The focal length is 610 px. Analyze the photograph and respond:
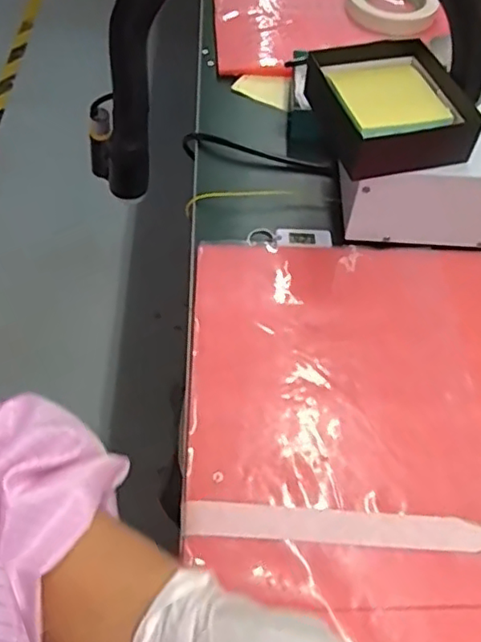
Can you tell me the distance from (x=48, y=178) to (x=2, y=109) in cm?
29.8

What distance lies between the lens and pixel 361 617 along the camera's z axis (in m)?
0.361

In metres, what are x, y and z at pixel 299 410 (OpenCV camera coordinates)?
(0.040, 0.059, 0.418)

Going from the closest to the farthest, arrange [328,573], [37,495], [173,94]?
[37,495] < [328,573] < [173,94]

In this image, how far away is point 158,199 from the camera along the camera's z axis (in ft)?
5.298

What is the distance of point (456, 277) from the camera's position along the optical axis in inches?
19.46

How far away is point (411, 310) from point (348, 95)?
173 mm

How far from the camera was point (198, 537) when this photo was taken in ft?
1.250

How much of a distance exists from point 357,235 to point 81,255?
133.8cm

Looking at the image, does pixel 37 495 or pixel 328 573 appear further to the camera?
pixel 328 573

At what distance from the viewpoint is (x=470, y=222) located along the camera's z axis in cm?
48.7

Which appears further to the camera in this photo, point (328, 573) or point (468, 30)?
point (468, 30)

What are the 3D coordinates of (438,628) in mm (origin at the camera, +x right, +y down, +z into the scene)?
(112, 172, 360)

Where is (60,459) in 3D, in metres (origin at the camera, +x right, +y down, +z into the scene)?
(-0.092, 0.070, 0.325)

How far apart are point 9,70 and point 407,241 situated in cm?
189.8

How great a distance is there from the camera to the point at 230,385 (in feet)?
1.398

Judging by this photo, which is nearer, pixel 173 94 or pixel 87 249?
pixel 173 94

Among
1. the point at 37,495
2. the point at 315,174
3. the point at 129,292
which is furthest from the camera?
the point at 129,292

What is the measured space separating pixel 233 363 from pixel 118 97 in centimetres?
23.8

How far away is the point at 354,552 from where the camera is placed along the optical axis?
1.240 ft

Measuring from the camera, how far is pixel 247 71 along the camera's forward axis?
0.645 meters

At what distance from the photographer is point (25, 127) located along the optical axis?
168.2 cm

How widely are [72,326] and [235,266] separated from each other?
4.357 feet
